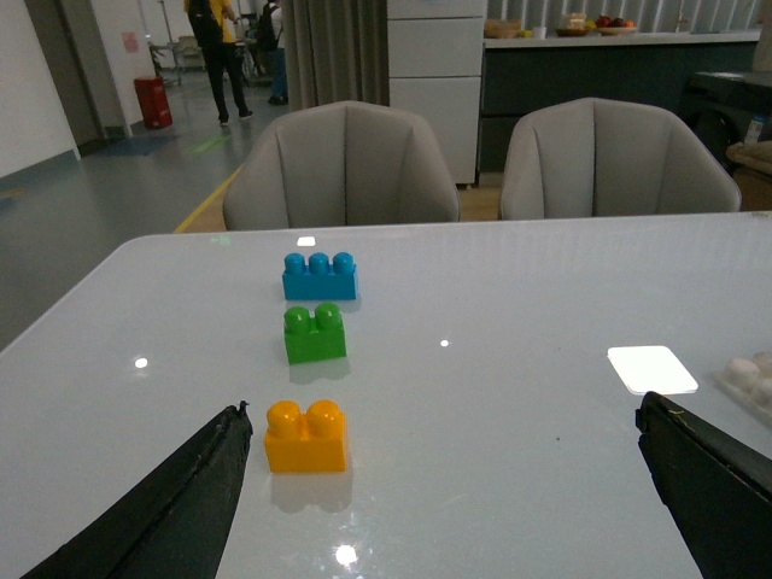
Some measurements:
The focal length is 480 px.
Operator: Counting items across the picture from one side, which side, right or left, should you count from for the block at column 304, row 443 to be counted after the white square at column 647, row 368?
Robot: right
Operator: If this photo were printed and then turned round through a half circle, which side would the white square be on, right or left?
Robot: left
